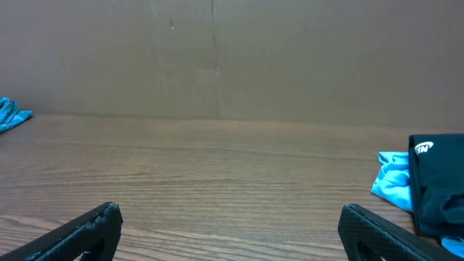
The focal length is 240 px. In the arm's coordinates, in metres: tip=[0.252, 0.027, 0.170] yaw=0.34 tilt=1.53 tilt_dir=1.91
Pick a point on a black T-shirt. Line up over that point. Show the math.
Black T-shirt: pixel (438, 182)
Where the gripper would land: below the picture
Offset right in the picture ≈ 0.261 m
Offset up in the picture ≈ 0.165 m
Picture right, in the arm's axes = (cos(yaw), sin(yaw)) = (cos(0.34), sin(0.34)) = (0.943, 0.333)
Picture up, in the arm's axes = (-sin(yaw), cos(yaw)) = (-0.333, 0.943)
Move = offset right × picture right + offset up × picture up = 0.261 × (0.943, 0.333) + 0.165 × (-0.333, 0.943) = (0.191, 0.243) m
Target = tip + move = (0.252, 0.027) + (0.191, 0.243) = (0.443, 0.270) m
Length of the move = √(0.191² + 0.243²) = 0.309 m
Lined up to begin with (within 0.02 m)? 0.309 ≥ 0.02, so no
